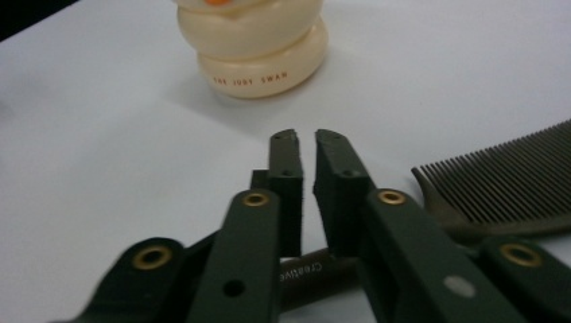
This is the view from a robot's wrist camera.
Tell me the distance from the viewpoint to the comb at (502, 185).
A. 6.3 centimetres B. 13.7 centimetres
B.
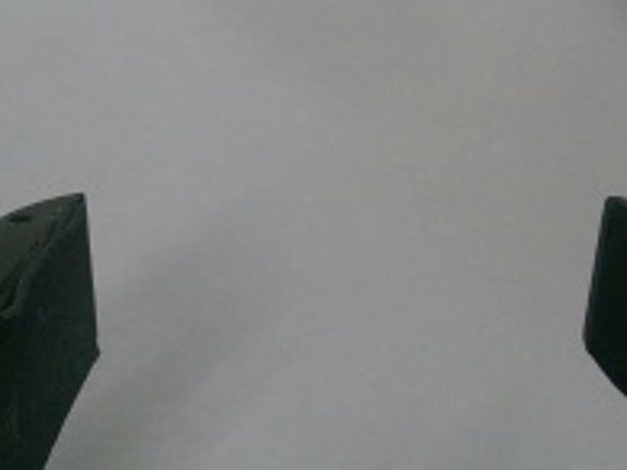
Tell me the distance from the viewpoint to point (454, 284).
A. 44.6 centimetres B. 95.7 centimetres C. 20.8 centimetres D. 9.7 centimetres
C.
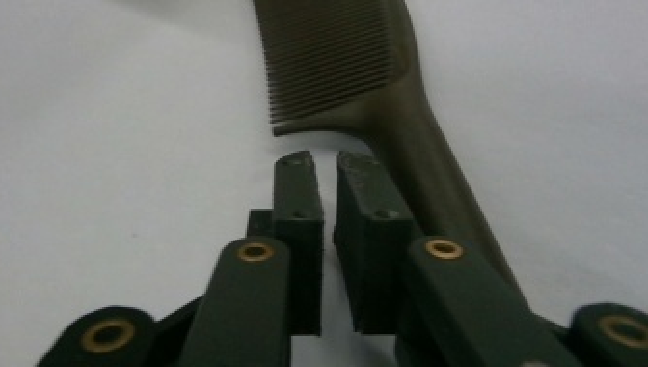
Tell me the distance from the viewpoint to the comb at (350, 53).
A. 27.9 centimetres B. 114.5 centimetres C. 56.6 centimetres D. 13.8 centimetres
D.
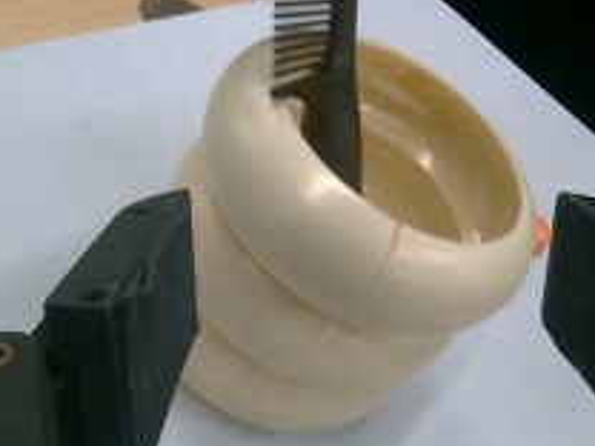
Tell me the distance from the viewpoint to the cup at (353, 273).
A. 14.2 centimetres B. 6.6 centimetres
A.
